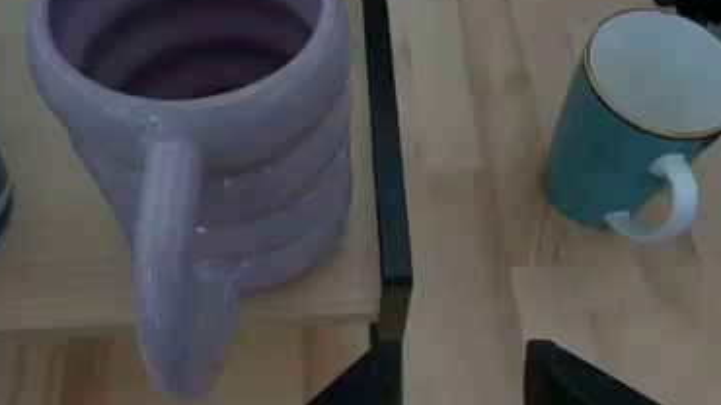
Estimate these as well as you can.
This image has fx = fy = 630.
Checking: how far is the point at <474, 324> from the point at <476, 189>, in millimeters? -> 102 millimeters.
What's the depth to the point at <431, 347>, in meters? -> 0.385 meters.
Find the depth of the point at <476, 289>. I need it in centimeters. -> 40.7 centimeters.
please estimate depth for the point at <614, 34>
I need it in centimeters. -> 36.8 centimeters.
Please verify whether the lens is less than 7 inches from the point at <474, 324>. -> No.
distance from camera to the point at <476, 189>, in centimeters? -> 44.8 centimeters.
